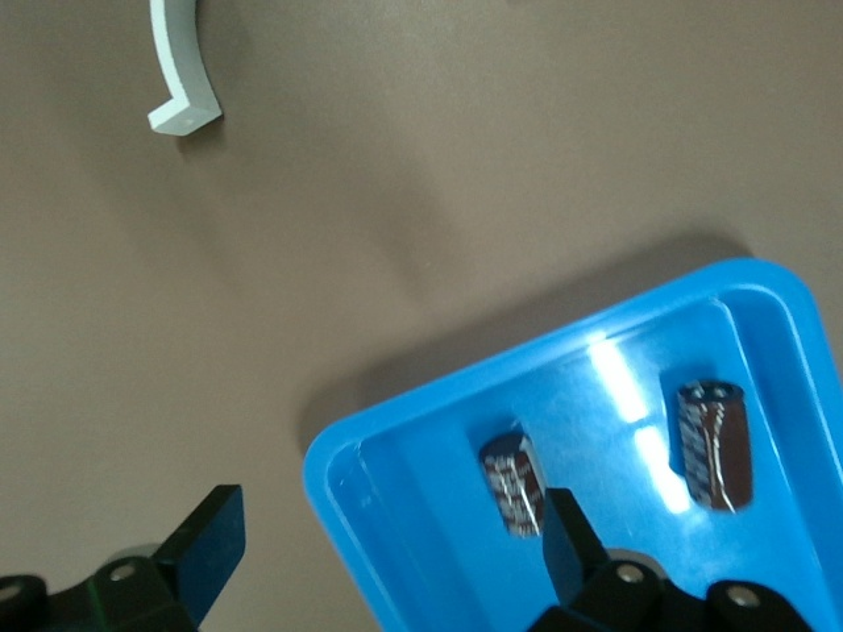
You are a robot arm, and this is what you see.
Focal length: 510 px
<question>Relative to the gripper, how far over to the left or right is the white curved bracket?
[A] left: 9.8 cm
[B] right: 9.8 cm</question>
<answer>[A] left: 9.8 cm</answer>
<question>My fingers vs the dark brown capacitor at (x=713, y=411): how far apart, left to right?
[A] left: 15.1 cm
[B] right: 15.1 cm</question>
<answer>[B] right: 15.1 cm</answer>
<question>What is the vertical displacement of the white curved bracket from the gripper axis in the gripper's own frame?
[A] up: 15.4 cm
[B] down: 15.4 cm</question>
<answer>[A] up: 15.4 cm</answer>
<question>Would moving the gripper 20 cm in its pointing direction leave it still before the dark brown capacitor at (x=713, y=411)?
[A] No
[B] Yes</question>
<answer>[A] No</answer>
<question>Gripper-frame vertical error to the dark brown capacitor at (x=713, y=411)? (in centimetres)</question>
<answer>up: 1.1 cm</answer>
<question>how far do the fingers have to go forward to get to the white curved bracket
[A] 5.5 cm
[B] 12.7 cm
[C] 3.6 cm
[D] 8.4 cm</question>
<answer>[D] 8.4 cm</answer>
